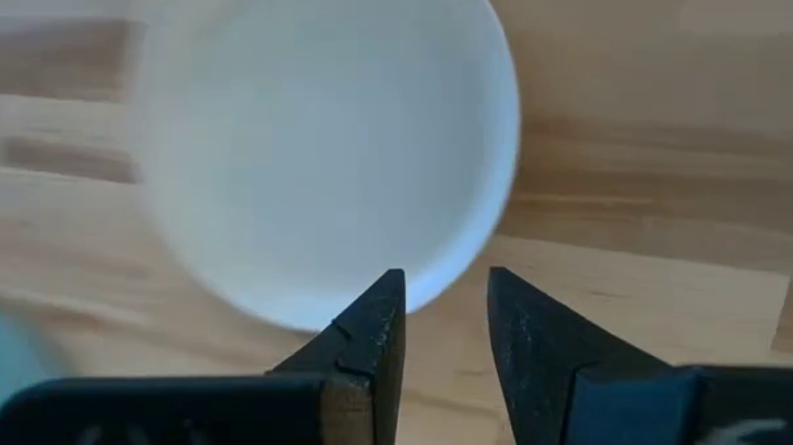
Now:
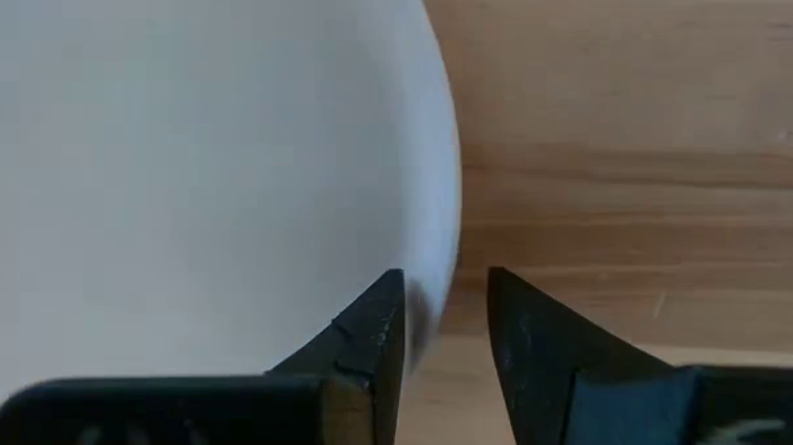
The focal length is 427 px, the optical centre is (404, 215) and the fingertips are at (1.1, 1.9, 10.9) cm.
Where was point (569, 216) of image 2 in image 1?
[586, 164]
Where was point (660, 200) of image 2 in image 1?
[654, 158]
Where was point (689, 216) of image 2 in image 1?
[675, 170]
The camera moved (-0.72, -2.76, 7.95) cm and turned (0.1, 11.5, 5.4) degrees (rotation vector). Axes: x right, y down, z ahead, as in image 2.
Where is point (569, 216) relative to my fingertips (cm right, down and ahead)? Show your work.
Match in image 1: (586, 164)
Lens distortion: small
With the camera's turn undone = (586, 164) rotated by (-0.1, -11.5, -5.4) degrees = (487, 156)
Shift in x = 487 - 569 = -82 px
Pixels from centre = 487 - 404 = 83 px
Depth = (focal length · move right - pixels from centre · move ahead) / shift = (427 · (-0.72) - 83 · 7.95) / (-82) = (-307.44 - 659.85) / (-82) = -967.29 / (-82) = 11.8 cm
Right of the camera = (x - centre x) · depth / focal length = (569 - 404) · 11.8 / 427 = 4.6 cm
Down from the camera = (y - centre y) · depth / focal length = (216 - 215) · 11.8 / 427 = 0.0 cm
From the fingertips = (right, down, depth) - fingertips = (4.6, 0.0, 11.8) - (1.1, 1.9, 10.9) = (3.5, -1.9, 0.9) cm
Is that point where the fingertips would close? maybe
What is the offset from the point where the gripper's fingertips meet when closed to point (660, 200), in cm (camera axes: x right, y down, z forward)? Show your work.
Match in image 1: (654, 158)
Lens distortion: small
With the camera's turn undone = (654, 158) rotated by (-0.1, -11.5, -5.4) degrees = (544, 146)
Shift in x = 544 - 660 = -116 px
Pixels from centre = 544 - 404 = 140 px
Depth = (focal length · move right - pixels from centre · move ahead) / shift = (427 · (-0.72) - 140 · 7.95) / (-116) = (-307.44 - 1113) / (-116) = -1420.44 / (-116) = 12.2 cm
Right of the camera = (x - centre x) · depth / focal length = (660 - 404) · 12.2 / 427 = 7.3 cm
Down from the camera = (y - centre y) · depth / focal length = (200 - 215) · 12.2 / 427 = -0.4 cm
From the fingertips = (right, down, depth) - fingertips = (7.3, -0.4, 12.2) - (1.1, 1.9, 10.9) = (6.2, -2.3, 1.3) cm
Is that point where the fingertips would close? no
